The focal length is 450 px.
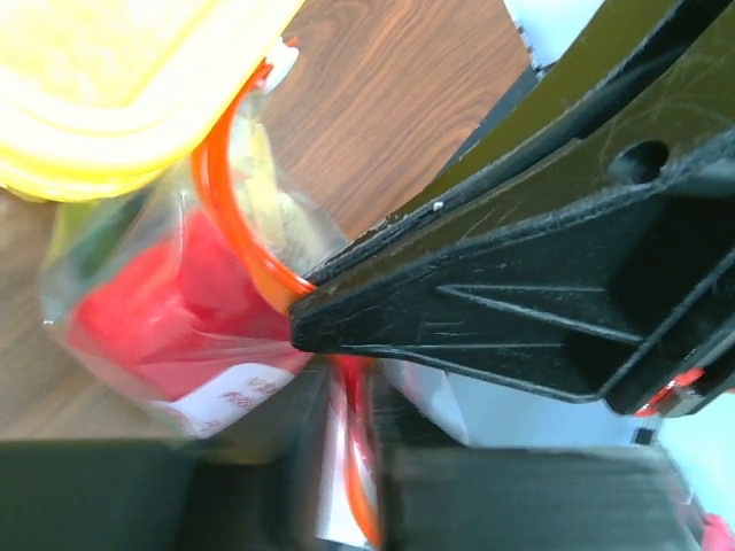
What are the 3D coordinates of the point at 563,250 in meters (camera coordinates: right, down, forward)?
(0.039, -0.006, 0.093)

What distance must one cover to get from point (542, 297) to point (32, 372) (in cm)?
28.9

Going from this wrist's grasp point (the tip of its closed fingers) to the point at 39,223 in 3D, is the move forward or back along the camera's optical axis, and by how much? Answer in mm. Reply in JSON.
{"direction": "forward", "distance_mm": 115}

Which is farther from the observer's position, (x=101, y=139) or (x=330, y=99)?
(x=330, y=99)

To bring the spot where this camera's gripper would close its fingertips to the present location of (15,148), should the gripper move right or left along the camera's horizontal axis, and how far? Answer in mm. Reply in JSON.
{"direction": "left", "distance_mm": 50}

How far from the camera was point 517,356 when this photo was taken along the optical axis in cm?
11.4

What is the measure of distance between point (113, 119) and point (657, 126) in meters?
0.094

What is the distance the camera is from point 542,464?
1.40 inches

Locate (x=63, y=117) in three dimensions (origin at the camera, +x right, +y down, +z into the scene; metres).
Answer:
(-0.052, -0.027, 0.074)

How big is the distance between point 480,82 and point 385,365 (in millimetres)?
496

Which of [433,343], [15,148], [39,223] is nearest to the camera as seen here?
[15,148]

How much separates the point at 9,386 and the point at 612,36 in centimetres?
32.2

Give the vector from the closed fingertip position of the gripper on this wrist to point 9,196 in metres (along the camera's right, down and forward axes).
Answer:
(-0.203, -0.072, 0.107)

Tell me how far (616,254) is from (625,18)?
47 mm

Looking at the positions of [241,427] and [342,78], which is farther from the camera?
[342,78]

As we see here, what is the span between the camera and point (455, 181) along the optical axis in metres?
0.098

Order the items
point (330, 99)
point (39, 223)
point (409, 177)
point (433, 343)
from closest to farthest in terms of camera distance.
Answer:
point (433, 343)
point (39, 223)
point (330, 99)
point (409, 177)

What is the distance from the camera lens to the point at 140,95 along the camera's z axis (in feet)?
0.267

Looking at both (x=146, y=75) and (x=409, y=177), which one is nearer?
(x=146, y=75)

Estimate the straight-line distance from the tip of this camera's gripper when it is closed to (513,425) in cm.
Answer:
43.4

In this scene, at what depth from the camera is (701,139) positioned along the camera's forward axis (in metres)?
0.068

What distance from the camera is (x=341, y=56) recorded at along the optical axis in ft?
1.331

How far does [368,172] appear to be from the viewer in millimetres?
417

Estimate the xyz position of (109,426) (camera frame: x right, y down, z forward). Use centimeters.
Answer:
(-16.7, 9.3, 27.9)

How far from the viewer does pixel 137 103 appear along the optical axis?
0.081 metres

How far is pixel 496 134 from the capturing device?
0.326 feet
